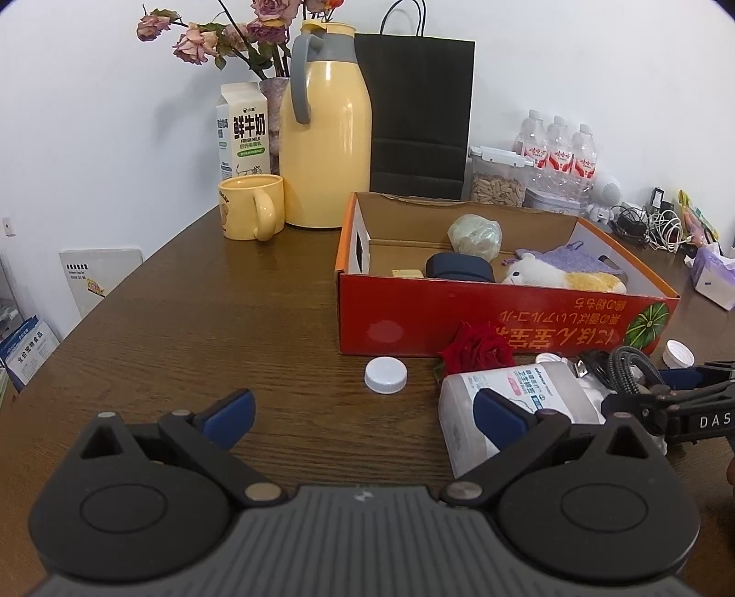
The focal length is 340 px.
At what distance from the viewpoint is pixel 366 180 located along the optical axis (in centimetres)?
49.8

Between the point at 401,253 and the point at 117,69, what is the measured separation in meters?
0.862

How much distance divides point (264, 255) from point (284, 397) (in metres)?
0.236

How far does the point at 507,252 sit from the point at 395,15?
517 millimetres

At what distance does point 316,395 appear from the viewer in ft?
0.737

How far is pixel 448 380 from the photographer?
18.9 cm

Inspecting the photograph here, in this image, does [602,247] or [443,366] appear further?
[602,247]

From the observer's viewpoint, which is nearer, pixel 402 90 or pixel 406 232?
pixel 406 232

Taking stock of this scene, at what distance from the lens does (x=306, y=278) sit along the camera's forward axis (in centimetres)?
36.3

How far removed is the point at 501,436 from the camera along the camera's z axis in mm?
108

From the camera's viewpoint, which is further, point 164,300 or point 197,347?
point 164,300

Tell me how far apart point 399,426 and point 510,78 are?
0.693 meters

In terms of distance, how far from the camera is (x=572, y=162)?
0.588 m

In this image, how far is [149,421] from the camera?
0.189m

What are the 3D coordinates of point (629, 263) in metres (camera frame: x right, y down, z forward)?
(0.301, -0.043, 0.309)

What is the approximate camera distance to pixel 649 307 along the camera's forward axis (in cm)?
23.0

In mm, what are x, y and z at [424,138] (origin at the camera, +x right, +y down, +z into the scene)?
(98, -277, 543)

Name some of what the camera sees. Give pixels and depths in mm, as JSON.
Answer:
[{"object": "yellow thermos", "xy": [326, 124], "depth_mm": 415}, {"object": "dark case", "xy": [459, 267], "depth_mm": 335}, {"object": "red cardboard box", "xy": [482, 322], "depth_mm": 238}, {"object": "wrapped ball", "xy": [475, 233], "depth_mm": 375}]
